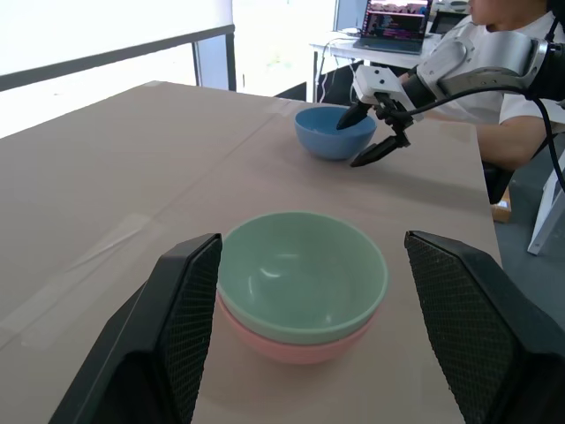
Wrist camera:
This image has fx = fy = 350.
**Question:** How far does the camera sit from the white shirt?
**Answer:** Roughly 0.775 m.

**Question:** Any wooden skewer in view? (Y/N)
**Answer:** N.

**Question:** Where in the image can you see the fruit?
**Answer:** The camera can't see the fruit from here.

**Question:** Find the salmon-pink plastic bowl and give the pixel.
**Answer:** x=297, y=354

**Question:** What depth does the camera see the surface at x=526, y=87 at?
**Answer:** 0.386 m from the camera.

